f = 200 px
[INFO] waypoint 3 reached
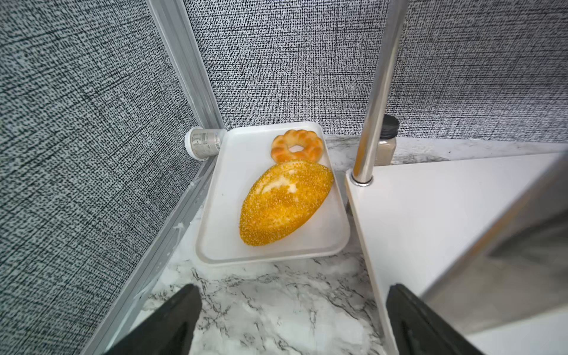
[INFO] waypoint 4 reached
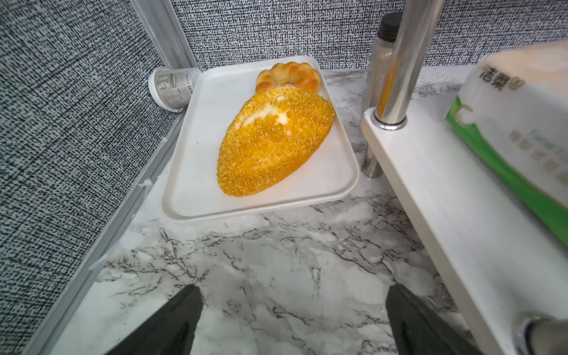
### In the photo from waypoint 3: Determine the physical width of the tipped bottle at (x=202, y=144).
Just about 7.5 centimeters.

